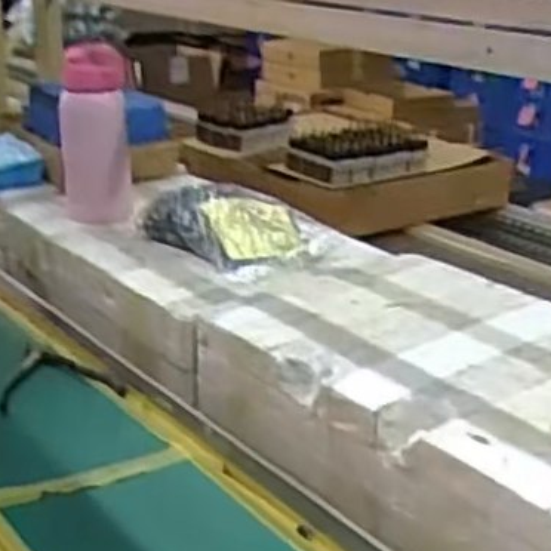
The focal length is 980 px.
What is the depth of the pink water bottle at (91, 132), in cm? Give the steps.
Edge pixels: (90, 41), (99, 224)
Actual size: about 22.5 cm
Size in pixels = sqrt((99 - 90)^2 + (224 - 41)^2) = 183 px
Distance = focal length * actual size / size in pixels = 980 * 22.5 / 183 = 120.5 cm
